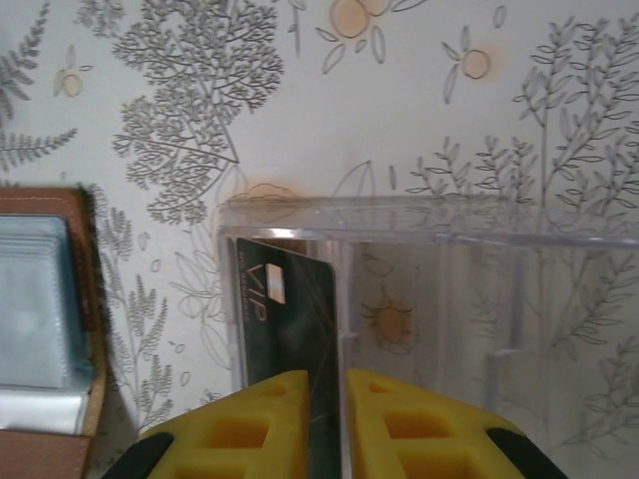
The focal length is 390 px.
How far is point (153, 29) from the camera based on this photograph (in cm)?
13.2

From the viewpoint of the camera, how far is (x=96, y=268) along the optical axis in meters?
0.154

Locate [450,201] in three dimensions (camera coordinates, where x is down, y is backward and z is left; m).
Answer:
(-0.013, -0.129, -0.043)

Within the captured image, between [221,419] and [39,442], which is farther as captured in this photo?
[39,442]

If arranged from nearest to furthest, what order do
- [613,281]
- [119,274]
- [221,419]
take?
[221,419], [613,281], [119,274]

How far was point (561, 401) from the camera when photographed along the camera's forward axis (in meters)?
0.136

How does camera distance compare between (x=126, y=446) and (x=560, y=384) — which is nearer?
(x=560, y=384)

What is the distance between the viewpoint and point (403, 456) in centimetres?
5.7

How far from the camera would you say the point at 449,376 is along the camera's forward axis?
0.141 m

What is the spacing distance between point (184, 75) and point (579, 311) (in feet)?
0.515

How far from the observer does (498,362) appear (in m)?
0.137

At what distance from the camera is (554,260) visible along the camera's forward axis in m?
0.127

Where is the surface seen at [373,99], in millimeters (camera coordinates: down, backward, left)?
(-45, -126, -17)

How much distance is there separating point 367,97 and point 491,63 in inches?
1.54

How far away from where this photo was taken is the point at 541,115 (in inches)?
4.72

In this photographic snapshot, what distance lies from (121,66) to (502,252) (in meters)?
0.147

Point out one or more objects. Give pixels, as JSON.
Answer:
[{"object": "clear plastic box", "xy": [450, 225]}]

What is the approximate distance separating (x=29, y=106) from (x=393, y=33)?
135 millimetres
